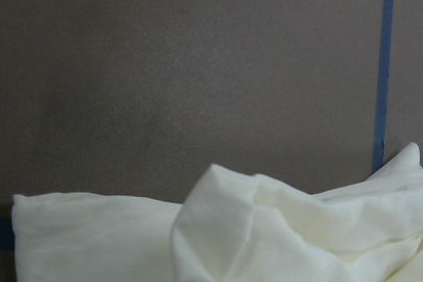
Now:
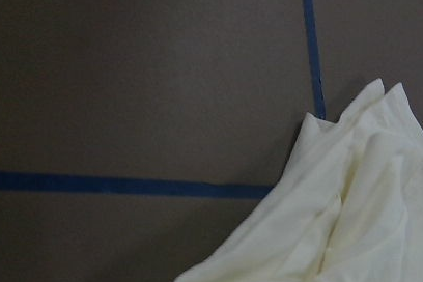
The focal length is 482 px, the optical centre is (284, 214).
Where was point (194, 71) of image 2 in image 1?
[239, 90]
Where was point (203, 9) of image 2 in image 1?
[267, 9]
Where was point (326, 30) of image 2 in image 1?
[399, 77]
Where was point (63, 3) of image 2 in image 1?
out of view
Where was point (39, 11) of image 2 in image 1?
out of view
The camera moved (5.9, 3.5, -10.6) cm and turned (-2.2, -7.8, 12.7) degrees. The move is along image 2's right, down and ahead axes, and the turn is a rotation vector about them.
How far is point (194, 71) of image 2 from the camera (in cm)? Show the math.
Match in image 1: (239, 90)
Lens distortion: small
Without the rotation = (239, 90) rotated by (2.2, 7.8, -12.7) degrees = (276, 77)
Shift in x = 276 - 194 = 82 px
Pixels from centre = 276 - 284 = -8 px
Depth = (focal length * move right - pixels from centre * move ahead) / shift = (482 * 5.9 - (-8) * (-10.6)) / 82 = (2843.8 - 84.8) / 82 = 2759 / 82 = 33.6 cm
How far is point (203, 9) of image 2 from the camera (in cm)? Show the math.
Match in image 1: (267, 9)
Lens distortion: small
Without the rotation = (267, 9) rotated by (2.2, 7.8, -12.7) degrees = (285, -11)
Shift in x = 285 - 203 = 82 px
Pixels from centre = 285 - 284 = 1 px
Depth = (focal length * move right - pixels from centre * move ahead) / shift = (482 * 5.9 - 1 * (-10.6)) / 82 = (2843.8 - (-10.6)) / 82 = 2854.4 / 82 = 34.8 cm
